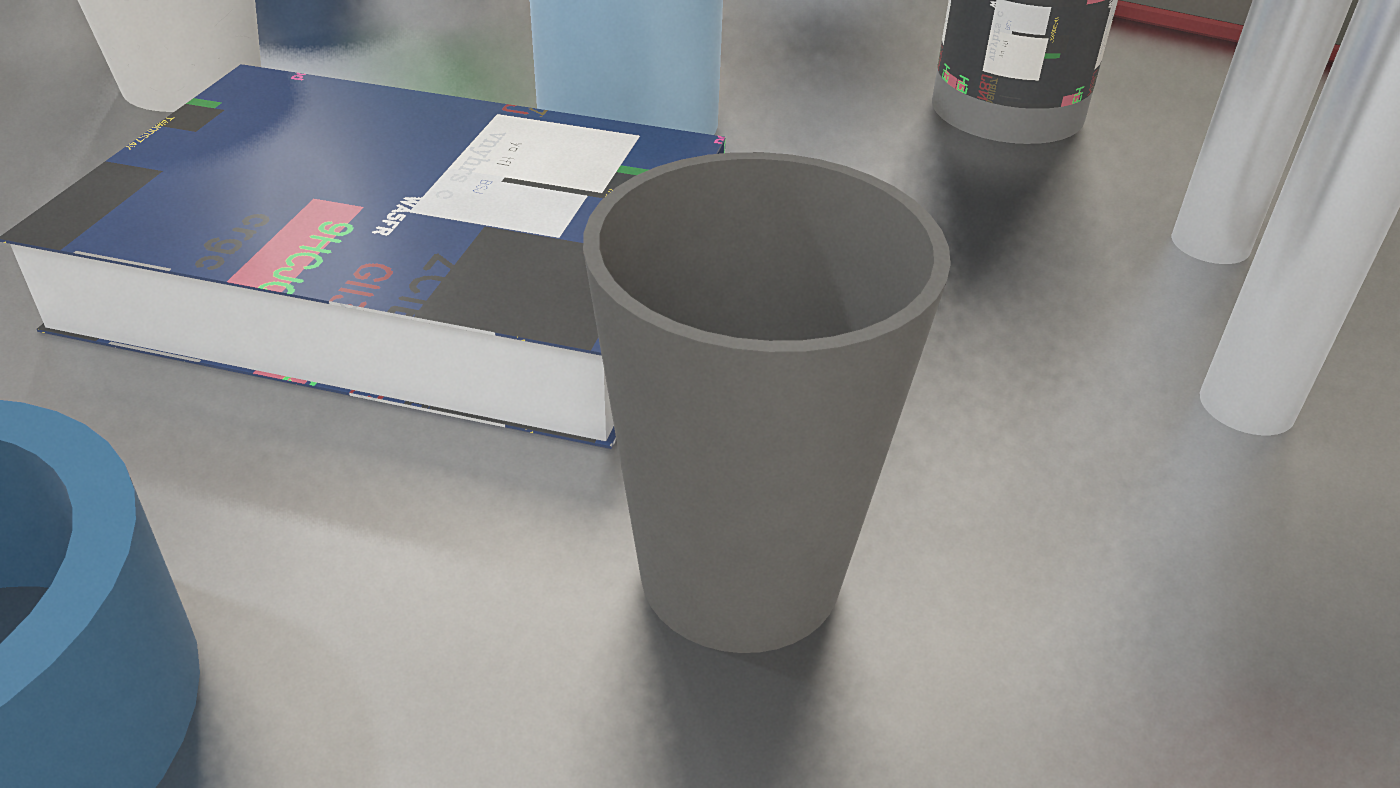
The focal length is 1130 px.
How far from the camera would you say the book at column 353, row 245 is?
It's 31.9 centimetres away.
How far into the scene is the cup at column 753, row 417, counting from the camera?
Roughly 19.9 centimetres.
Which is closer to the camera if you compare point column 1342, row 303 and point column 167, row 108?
Point column 1342, row 303.
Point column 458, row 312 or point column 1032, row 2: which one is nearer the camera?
That would be point column 458, row 312.
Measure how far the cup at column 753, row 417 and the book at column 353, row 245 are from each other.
I get 16.7 centimetres.
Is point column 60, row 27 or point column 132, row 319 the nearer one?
It looks like point column 132, row 319 is nearer.
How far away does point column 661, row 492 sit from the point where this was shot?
I'd say 22.4 centimetres.
